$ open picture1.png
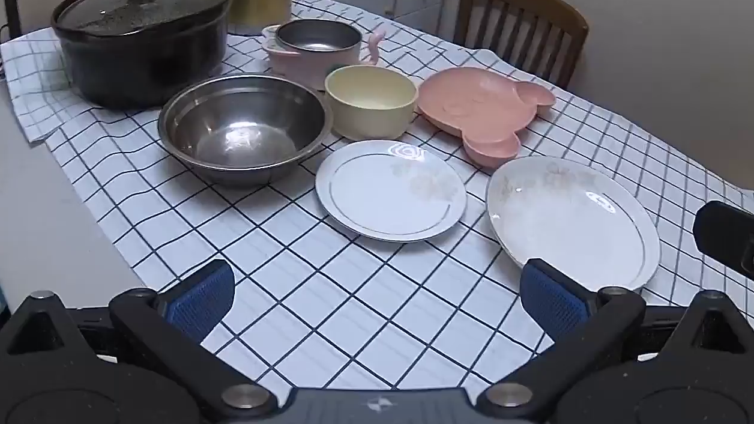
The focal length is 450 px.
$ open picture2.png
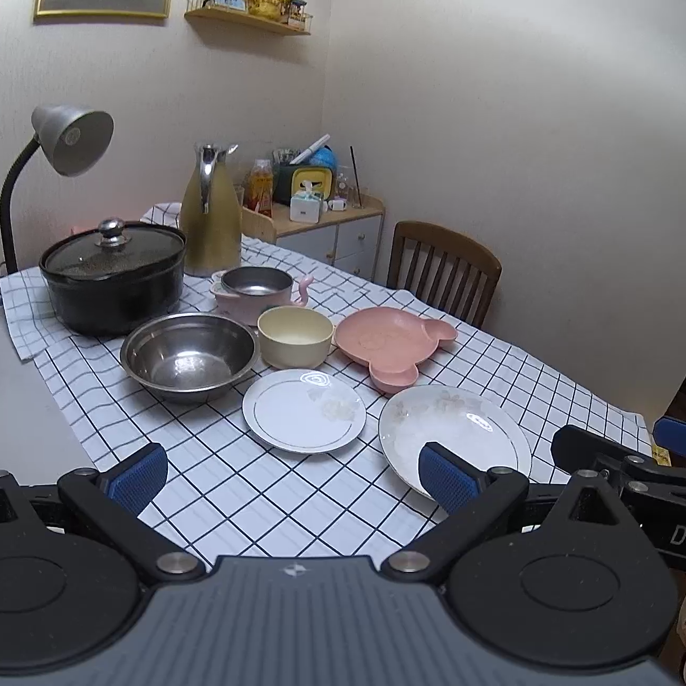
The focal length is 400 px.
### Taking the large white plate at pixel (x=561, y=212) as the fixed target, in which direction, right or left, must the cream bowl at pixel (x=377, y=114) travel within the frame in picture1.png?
right

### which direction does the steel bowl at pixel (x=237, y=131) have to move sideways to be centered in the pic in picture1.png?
right

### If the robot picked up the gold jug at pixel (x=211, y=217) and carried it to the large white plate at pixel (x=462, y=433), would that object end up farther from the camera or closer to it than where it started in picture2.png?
closer

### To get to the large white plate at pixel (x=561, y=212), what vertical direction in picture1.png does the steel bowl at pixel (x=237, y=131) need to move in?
down

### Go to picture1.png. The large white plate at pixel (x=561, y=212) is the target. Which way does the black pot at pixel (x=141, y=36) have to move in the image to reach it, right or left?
right

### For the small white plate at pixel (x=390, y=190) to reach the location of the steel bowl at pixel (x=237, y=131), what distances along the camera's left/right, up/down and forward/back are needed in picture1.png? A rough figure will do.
left: 7 inches, up: 3 inches, forward: 2 inches

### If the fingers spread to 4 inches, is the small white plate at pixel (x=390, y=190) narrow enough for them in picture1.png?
no

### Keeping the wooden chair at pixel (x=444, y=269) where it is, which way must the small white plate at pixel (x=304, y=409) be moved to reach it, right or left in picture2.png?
right

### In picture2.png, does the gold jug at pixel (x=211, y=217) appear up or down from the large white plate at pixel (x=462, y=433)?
up

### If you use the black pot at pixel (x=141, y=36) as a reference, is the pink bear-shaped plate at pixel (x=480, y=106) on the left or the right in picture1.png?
right

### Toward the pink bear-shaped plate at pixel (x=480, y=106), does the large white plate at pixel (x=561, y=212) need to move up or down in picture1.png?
up

